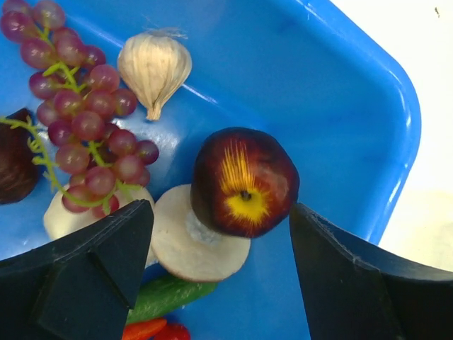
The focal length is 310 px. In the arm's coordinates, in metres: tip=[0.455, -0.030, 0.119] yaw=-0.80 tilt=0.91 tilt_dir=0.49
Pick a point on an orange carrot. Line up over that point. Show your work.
Orange carrot: at (148, 326)
Going straight down, the gripper lands at: (205, 200)
Error right in the image: about -0.028 m
Error up in the image: about -0.100 m
Image right, in the arm's axes = (cos(yaw), sin(yaw)) = (cos(-0.80), sin(-0.80)) = (0.697, -0.717)
Image up, in the arm's axes = (-sin(yaw), cos(yaw)) = (0.717, 0.697)
Move = error right * image right + error up * image up = -0.028 * (0.697, -0.717) + (-0.100) * (0.717, 0.697) = (-0.091, -0.050) m
Goal = tip + move = (0.455, -0.030) + (-0.091, -0.050) = (0.364, -0.080) m
Length of the move = sqrt((-0.091)^2 + (-0.050)^2) = 0.104 m
Lined up already (within 0.02 m)? 0.104 >= 0.02, so no
